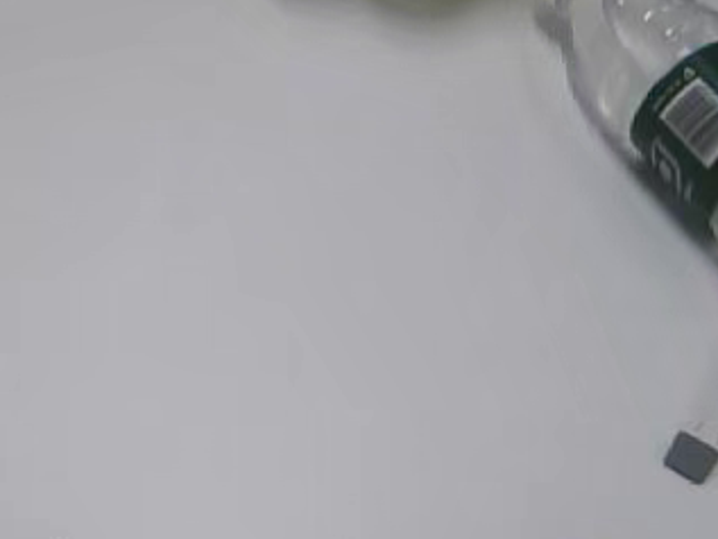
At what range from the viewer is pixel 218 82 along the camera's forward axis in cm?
51.2

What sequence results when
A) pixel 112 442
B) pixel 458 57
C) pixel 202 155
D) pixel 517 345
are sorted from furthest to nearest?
pixel 458 57
pixel 202 155
pixel 517 345
pixel 112 442

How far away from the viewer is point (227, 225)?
0.463 m

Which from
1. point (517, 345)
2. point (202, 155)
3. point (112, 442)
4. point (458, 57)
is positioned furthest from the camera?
point (458, 57)

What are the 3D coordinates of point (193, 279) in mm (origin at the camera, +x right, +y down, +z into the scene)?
(-67, 4, 445)

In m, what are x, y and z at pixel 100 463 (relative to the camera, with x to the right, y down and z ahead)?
(-0.093, 0.070, 0.394)

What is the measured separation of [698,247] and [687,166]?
0.038m

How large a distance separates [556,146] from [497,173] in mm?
32

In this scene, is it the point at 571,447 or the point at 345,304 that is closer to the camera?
the point at 571,447

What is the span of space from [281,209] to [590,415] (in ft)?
0.496

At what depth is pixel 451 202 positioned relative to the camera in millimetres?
477

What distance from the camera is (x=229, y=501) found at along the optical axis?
15.27 inches

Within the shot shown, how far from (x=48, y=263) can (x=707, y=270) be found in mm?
267

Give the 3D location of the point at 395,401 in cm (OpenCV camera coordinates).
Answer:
(1.4, 5.0, 41.7)

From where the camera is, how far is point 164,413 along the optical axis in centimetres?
40.7

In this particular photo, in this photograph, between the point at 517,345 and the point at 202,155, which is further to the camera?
the point at 202,155

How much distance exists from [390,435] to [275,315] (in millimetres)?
68

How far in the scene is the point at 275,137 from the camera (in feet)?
1.622

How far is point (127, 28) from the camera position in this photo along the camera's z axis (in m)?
0.530

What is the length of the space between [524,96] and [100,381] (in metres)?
0.234

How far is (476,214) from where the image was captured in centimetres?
47.4

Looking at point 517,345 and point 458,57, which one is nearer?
point 517,345

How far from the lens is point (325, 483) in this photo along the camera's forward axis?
395 millimetres
